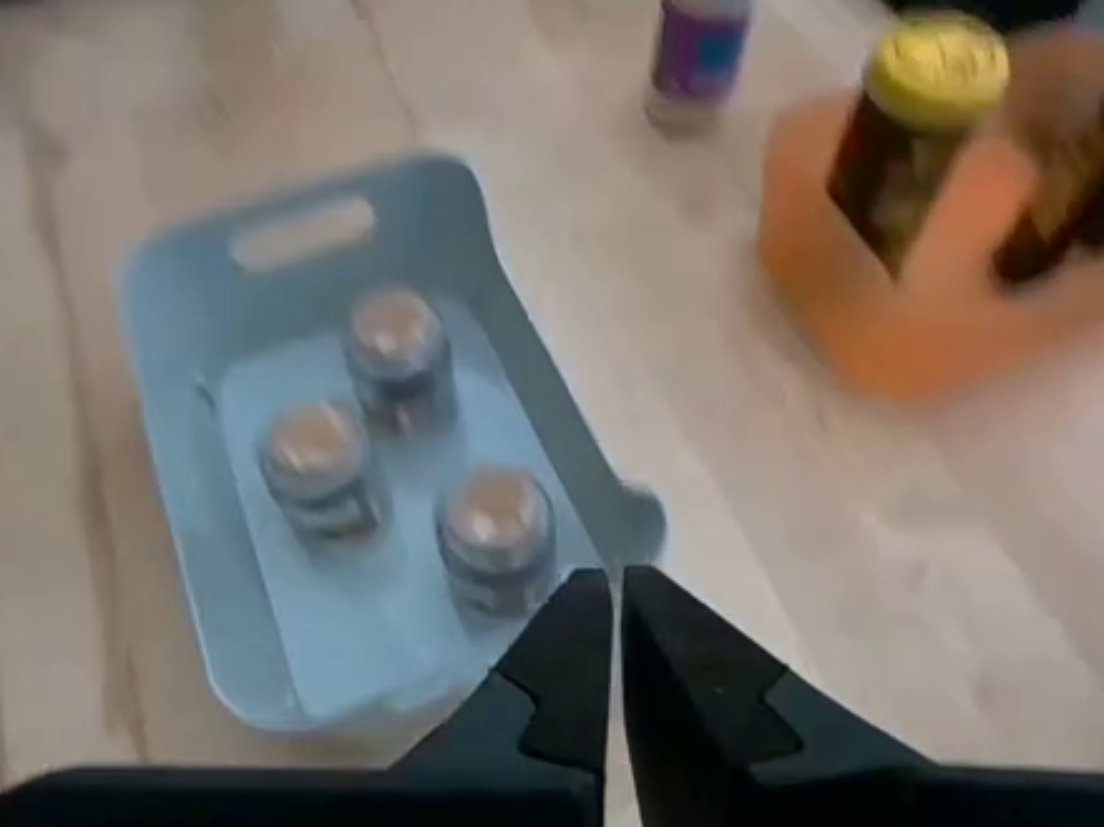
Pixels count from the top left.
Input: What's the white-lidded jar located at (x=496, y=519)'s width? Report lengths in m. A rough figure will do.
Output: 0.04 meters
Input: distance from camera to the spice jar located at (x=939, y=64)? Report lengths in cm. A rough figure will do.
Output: 30 centimeters
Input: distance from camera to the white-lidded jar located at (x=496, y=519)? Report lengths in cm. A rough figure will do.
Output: 26 centimeters
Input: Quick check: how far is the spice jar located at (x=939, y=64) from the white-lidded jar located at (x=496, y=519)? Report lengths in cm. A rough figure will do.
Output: 23 centimeters
